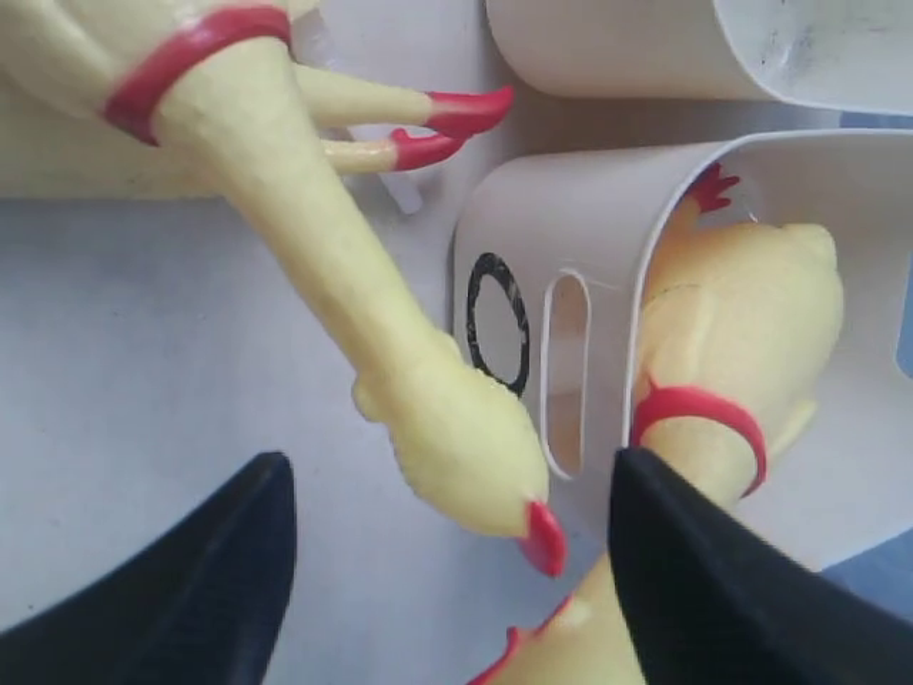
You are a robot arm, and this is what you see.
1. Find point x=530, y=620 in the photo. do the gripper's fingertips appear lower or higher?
higher
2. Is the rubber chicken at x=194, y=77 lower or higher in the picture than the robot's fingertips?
higher
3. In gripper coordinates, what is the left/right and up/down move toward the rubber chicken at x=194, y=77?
5.6 centimetres to the left and 6.6 centimetres up
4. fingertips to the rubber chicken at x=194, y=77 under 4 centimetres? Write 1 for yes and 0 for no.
0
